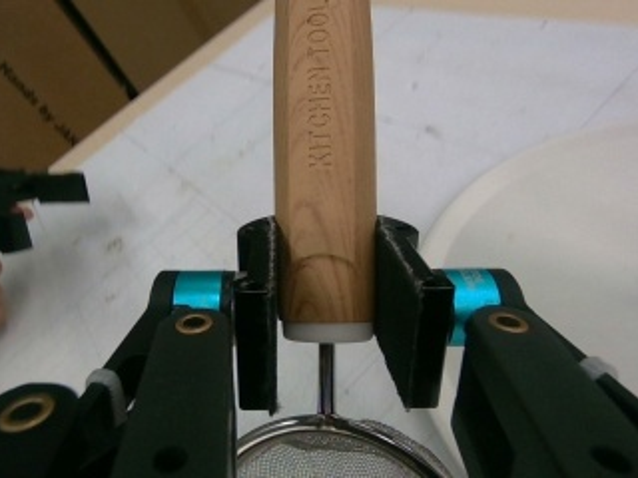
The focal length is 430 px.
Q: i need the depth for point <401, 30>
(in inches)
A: 15.4 in
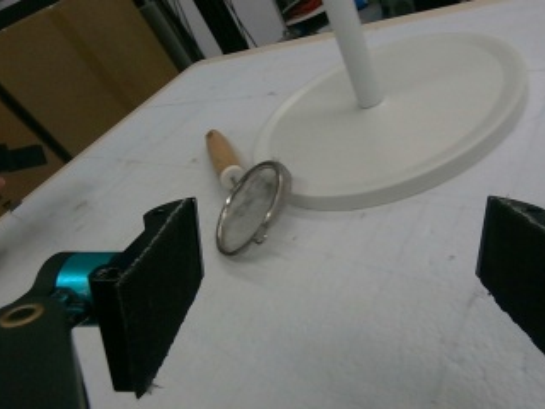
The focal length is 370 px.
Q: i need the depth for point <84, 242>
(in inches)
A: 14.4 in
